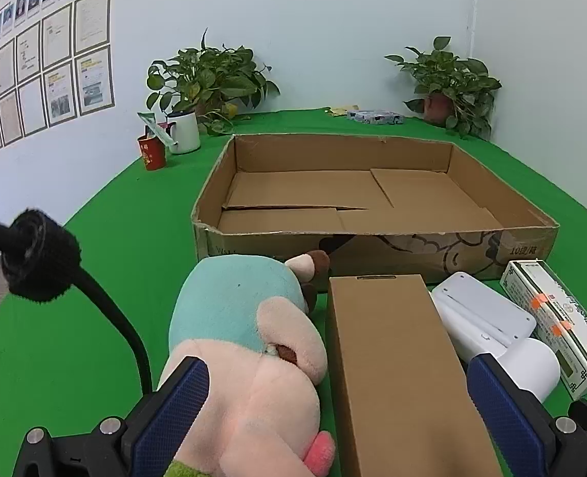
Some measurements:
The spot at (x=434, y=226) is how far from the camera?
I'd say 458 millimetres.
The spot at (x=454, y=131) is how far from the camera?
I'd say 1153 millimetres.
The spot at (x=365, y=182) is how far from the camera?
I'd say 603 millimetres.
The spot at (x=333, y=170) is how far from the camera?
I'd say 657 millimetres.
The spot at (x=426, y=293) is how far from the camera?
I'd say 250 millimetres.
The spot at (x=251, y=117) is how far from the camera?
I'd say 1303 millimetres.
